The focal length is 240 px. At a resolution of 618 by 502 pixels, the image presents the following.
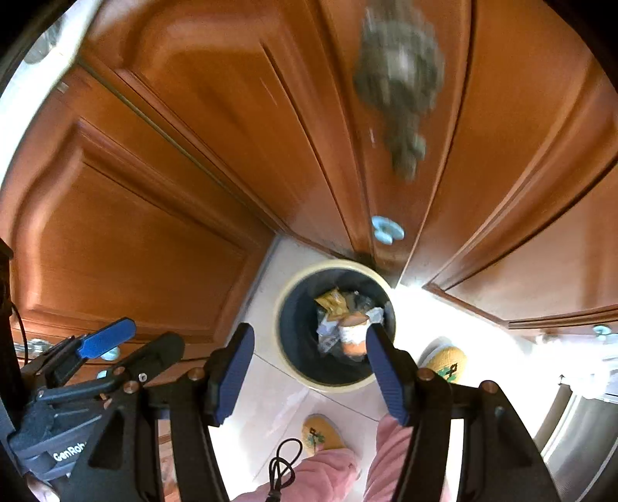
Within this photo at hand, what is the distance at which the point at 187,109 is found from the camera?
17.5 cm

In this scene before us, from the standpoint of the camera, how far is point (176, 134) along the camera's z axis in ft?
0.81

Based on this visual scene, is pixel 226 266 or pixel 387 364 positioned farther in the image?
pixel 226 266

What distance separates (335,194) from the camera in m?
0.23

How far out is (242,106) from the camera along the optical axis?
14.6 cm

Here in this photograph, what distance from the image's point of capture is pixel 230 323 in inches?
25.06

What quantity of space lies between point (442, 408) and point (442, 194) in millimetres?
140

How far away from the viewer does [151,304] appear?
0.37 meters

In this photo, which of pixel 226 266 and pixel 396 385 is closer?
pixel 396 385

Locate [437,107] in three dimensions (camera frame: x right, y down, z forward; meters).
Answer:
(0.057, -0.070, 0.076)

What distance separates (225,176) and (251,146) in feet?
0.56

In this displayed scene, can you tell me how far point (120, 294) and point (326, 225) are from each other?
35.8 cm

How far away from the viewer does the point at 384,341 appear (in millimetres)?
101

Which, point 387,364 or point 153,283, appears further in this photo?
point 153,283

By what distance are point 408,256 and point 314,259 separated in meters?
0.39

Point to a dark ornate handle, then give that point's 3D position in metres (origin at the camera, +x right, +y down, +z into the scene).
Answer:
(400, 77), at (0.038, -0.079, 0.071)

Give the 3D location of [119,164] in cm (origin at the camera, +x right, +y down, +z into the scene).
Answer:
(-25.7, -13.6, 22.1)

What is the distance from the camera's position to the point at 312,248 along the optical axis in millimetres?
665
